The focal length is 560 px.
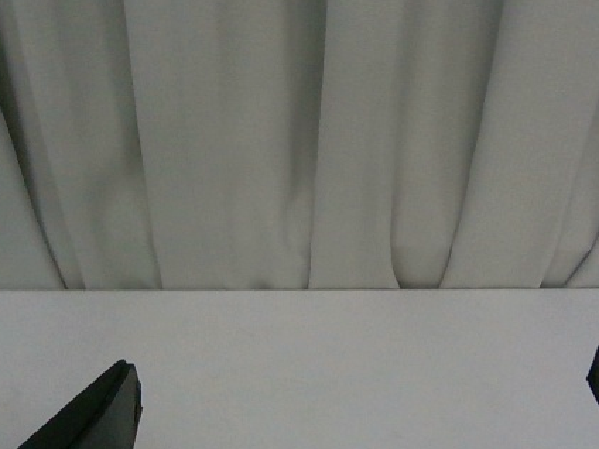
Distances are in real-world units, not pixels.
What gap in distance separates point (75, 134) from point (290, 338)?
25.8 centimetres

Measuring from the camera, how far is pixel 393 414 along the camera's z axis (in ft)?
1.437

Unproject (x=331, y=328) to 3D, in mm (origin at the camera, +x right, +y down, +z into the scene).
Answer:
(30, 98, 529)

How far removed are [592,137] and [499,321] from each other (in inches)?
7.33

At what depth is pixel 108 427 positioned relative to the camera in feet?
0.289

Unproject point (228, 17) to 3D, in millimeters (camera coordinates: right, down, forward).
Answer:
(-53, -153, 420)

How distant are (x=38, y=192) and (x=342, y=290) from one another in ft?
1.013

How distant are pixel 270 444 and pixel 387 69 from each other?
0.295 m

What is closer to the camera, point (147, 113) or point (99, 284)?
point (147, 113)

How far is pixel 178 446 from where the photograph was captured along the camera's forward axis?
16.15 inches

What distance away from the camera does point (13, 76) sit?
1.505ft

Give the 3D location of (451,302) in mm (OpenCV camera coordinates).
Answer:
(152, 79, 564)

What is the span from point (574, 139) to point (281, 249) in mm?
273

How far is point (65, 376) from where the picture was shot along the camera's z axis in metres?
0.474

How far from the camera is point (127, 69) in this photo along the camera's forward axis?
455mm

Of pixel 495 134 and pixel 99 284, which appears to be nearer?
pixel 495 134

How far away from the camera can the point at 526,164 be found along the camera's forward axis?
1.559 ft

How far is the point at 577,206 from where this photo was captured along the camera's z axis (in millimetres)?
520

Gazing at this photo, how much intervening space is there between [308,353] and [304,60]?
251 mm

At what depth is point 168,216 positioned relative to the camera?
518mm
